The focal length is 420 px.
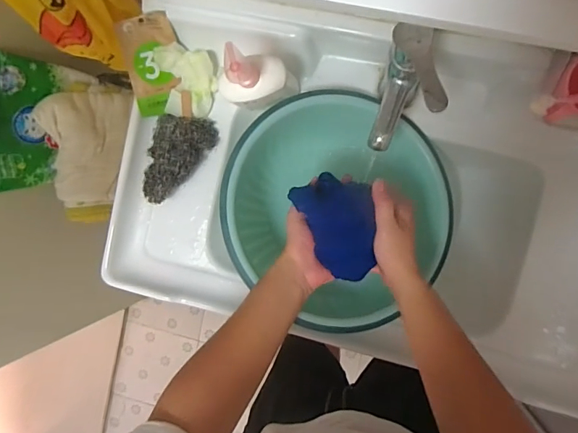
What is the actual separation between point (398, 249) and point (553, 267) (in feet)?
1.03

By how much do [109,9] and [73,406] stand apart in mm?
1531

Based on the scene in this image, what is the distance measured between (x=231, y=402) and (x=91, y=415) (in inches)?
57.91

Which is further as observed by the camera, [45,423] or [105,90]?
[45,423]

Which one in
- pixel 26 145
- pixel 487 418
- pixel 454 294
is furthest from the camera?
pixel 26 145

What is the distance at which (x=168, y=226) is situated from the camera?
699 mm

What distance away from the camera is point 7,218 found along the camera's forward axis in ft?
2.70

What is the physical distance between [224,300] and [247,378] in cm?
24.4

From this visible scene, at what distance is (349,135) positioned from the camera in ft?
2.38

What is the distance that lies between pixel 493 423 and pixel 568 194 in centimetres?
40.4

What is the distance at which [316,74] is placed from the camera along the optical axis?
0.66 meters

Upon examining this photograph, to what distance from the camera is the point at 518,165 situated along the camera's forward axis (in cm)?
63.0

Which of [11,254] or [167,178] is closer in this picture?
[167,178]

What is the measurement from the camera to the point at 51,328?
3.161ft

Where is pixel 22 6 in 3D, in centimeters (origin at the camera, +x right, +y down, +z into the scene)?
(-38.1, -30.1, 59.5)

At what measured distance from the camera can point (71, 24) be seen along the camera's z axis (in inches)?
24.10

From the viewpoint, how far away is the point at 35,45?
2.586 feet

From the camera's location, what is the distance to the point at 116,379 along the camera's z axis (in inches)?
63.19

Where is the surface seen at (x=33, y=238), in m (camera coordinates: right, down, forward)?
(-0.538, 0.047, 0.877)

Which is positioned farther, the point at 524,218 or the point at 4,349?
the point at 4,349

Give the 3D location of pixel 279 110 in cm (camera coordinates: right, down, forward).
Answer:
(-1.4, -14.9, 58.6)

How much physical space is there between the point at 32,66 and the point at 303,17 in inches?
21.48

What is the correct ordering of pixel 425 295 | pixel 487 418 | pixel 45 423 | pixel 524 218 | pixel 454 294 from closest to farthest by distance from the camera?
pixel 487 418, pixel 425 295, pixel 524 218, pixel 454 294, pixel 45 423
